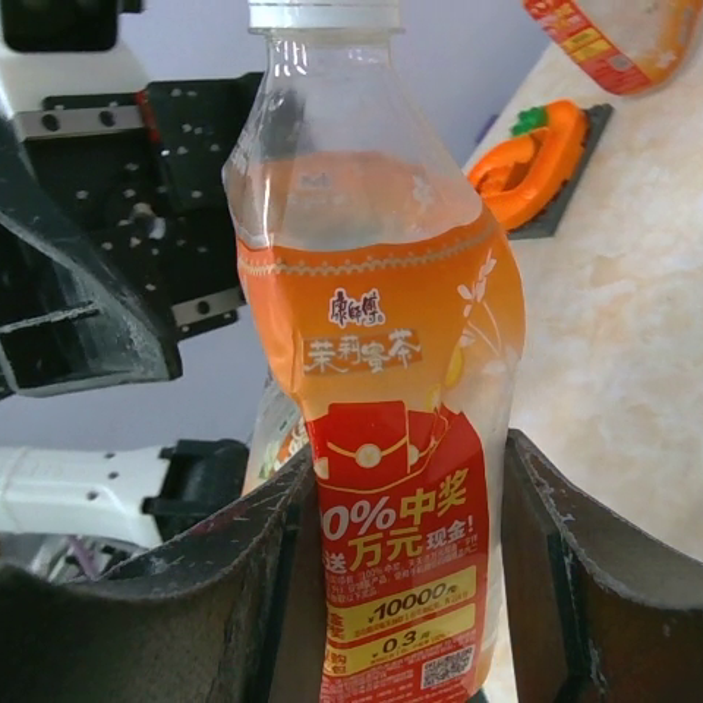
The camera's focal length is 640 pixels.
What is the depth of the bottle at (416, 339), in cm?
12.7
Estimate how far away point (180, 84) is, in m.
0.241
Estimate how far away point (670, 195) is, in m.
0.432
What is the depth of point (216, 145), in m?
0.248
